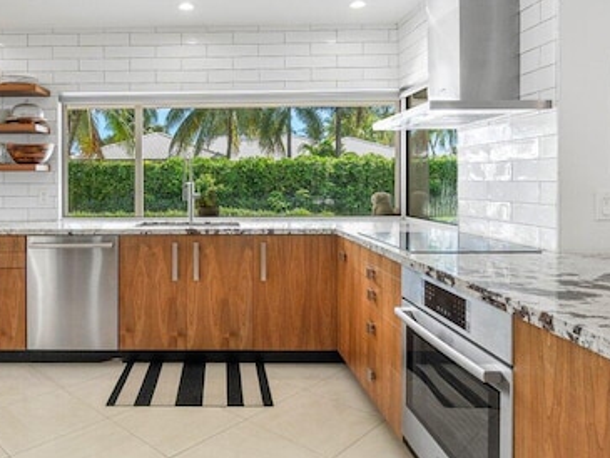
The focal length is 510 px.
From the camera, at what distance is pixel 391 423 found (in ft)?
8.33

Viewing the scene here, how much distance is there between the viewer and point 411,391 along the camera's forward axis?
7.53ft

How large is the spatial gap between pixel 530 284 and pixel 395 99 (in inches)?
111

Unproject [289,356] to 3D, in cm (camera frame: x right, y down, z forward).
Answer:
(-12, 86, 358)

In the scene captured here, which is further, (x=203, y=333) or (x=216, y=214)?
(x=216, y=214)

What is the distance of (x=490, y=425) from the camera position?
5.49 ft

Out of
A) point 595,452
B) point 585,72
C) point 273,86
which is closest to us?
point 595,452

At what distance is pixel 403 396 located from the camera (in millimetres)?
2381

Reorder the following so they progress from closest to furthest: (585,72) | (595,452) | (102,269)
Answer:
(595,452)
(585,72)
(102,269)

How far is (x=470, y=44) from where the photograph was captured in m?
2.57

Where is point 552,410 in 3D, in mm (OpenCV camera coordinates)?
(582, 435, 1396)

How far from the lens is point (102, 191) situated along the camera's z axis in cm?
404

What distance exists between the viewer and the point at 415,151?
4079mm

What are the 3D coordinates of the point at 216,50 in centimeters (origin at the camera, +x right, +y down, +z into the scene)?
(-70, -140, 392)

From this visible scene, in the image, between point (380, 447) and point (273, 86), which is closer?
point (380, 447)

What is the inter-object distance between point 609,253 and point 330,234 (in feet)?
5.17

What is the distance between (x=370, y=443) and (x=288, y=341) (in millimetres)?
1081

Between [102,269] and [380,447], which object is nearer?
[380,447]

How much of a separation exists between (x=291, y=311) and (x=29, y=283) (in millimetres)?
1781

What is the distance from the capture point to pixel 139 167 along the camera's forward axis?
4064 mm

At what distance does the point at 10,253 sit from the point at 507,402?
301 centimetres

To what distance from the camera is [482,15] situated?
2565mm

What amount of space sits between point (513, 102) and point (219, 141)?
242 centimetres
